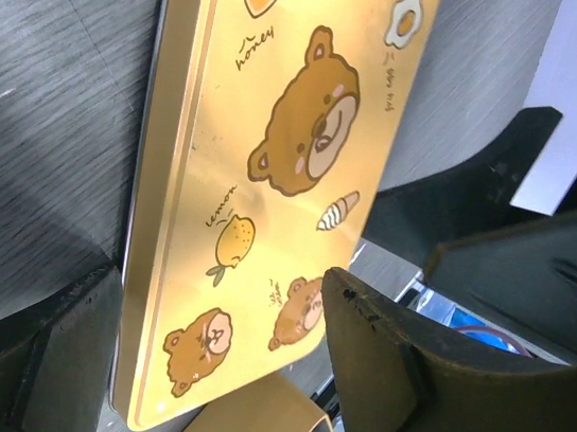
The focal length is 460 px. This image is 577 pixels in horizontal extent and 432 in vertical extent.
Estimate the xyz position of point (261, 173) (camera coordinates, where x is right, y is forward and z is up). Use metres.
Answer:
(-0.009, 0.151, 0.014)

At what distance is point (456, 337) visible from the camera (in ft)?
0.29

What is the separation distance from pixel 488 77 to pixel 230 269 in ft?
0.92

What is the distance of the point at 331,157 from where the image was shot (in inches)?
6.99

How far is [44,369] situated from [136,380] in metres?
0.08

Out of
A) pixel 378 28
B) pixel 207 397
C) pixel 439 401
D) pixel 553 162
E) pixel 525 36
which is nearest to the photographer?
pixel 439 401

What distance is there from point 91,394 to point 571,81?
0.51m

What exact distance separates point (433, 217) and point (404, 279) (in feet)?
0.78

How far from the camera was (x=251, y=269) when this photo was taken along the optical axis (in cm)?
17.4

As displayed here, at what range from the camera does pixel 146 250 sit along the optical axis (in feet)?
0.44

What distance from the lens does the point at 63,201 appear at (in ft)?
0.38

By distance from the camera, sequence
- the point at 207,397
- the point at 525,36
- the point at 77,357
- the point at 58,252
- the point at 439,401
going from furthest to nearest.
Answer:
the point at 525,36 → the point at 207,397 → the point at 58,252 → the point at 77,357 → the point at 439,401

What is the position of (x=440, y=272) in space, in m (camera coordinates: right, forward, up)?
(0.043, 0.139, -0.016)

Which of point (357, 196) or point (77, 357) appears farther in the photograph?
point (357, 196)

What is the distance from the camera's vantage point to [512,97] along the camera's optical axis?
0.44 meters

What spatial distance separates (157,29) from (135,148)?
0.03m

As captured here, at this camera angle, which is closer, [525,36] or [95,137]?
[95,137]

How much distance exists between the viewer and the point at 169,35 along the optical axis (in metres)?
0.11

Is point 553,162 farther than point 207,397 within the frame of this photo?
Yes

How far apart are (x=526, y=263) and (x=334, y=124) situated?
0.246 ft

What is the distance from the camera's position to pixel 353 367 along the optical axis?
0.11 meters

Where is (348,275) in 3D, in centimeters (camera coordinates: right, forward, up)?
(1.6, 13.0, -1.6)

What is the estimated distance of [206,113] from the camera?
12.2cm
